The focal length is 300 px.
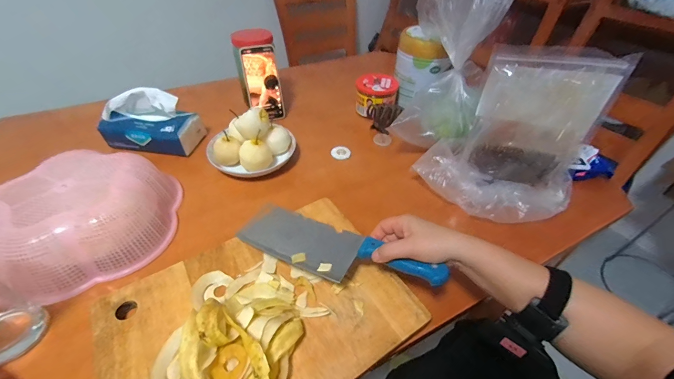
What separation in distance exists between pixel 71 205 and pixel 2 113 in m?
1.742

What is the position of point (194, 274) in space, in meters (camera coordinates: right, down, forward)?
(-0.195, 0.116, 0.416)

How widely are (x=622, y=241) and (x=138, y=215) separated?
1.783 metres

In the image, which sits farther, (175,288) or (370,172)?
(370,172)

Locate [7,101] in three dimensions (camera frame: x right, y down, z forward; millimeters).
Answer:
(-1635, -439, 1505)

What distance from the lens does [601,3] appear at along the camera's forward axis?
35.71 inches

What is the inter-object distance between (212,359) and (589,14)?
4.472 feet

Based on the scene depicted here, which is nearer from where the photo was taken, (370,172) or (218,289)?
(218,289)

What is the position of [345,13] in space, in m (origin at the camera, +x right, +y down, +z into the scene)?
(0.040, -0.835, 1.437)

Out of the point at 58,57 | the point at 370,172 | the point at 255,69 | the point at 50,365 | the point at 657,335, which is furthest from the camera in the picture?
the point at 58,57

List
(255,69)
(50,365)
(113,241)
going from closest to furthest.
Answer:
1. (50,365)
2. (113,241)
3. (255,69)

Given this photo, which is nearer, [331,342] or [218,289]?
[331,342]

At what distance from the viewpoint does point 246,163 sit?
1.845ft

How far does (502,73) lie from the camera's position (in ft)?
1.552

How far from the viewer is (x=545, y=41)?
1.137 metres

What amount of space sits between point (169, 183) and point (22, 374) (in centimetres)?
30.4

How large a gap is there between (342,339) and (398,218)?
0.530 feet

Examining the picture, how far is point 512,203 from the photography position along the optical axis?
503mm

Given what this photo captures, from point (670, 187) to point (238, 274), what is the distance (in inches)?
49.77

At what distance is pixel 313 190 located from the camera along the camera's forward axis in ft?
1.825

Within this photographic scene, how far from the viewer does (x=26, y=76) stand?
1485mm

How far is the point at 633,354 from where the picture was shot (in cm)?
26.8

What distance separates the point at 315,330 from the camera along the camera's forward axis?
36.4 centimetres
